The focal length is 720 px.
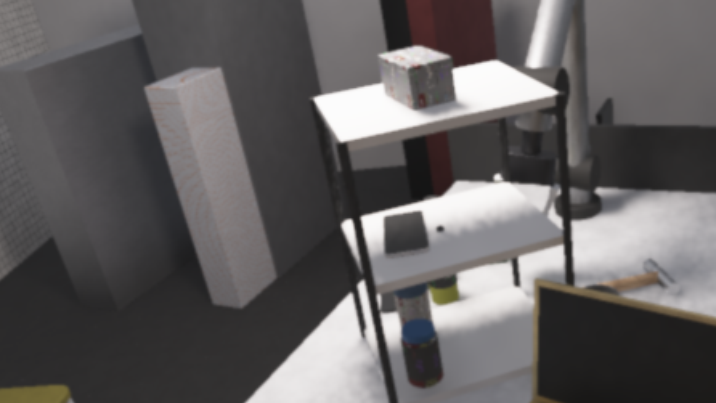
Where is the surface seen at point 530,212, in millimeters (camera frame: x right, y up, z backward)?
(305, -20, -1233)

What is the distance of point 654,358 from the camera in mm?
983

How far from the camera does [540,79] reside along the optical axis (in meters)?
1.31

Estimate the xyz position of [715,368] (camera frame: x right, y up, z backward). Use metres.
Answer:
(0.491, -0.229, -0.925)

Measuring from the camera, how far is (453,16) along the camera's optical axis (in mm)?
2676

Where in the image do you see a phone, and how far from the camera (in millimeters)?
(405, 235), 1222 millimeters

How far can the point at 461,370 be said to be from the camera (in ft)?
4.08

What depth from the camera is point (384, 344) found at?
1.13 metres

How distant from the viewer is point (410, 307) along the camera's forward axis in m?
1.33

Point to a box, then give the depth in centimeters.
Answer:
(418, 77), 106.8 centimeters

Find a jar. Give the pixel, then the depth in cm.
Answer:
(421, 354), 118.4 cm

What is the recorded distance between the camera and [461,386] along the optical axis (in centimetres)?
120.4

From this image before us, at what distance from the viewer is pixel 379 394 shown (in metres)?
1.26
